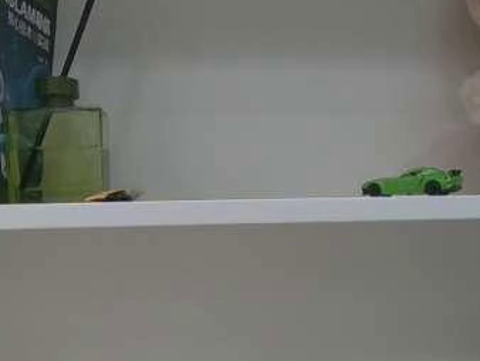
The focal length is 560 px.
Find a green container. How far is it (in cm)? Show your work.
Pixel: (56, 142)
Edges: (7, 141), (105, 138)
Size in pixels = sqrt((105 - 7)^2 + (141 - 138)^2) = 98 px
Real size ≈ 9.0 cm
Distance from the camera = focal length * real size / size in pixels = 560 * 9.0 / 98 = 51.4 cm
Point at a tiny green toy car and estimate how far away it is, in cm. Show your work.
Pixel: (425, 179)
Edges: (368, 181), (462, 181)
Size in pixels = 462 - 368 = 94 px
Real size ≈ 7.5 cm
Distance from the camera = focal length * real size / size in pixels = 560 * 7.5 / 94 = 44.7 cm
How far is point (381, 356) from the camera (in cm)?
69.3
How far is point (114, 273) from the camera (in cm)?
66.0
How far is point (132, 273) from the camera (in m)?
0.661
